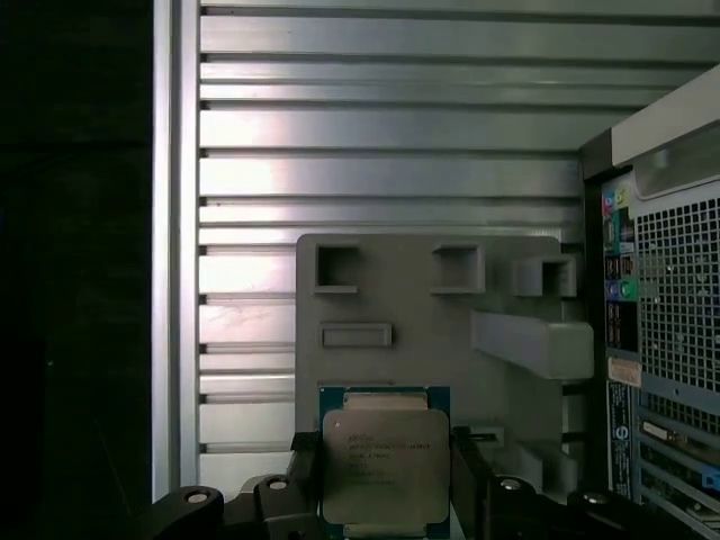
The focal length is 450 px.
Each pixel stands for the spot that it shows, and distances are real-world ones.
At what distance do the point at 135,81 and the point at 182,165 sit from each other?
1038 millimetres

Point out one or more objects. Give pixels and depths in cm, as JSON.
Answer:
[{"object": "cpu", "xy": [385, 456], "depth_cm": 14.9}]

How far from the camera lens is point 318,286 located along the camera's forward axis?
1.074 feet

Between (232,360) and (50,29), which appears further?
(50,29)

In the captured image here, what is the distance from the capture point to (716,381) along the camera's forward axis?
25.3 centimetres

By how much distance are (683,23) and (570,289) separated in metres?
0.27

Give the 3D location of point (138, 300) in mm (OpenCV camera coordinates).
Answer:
(-580, 70, 1179)

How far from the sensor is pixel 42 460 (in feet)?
3.80

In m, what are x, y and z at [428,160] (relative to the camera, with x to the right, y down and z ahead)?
(0.059, -0.096, 0.373)

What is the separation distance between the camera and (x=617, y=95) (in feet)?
1.25

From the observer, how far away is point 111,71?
1.19 metres

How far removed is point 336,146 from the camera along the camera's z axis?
370 mm

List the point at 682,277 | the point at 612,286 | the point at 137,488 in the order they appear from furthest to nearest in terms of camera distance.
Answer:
the point at 137,488 → the point at 612,286 → the point at 682,277

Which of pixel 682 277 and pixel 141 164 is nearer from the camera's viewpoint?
pixel 682 277

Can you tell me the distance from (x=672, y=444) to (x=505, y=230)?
191 millimetres

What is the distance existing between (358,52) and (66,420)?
48.86 inches

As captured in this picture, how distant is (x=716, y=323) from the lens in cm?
25.4

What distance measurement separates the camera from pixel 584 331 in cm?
22.4
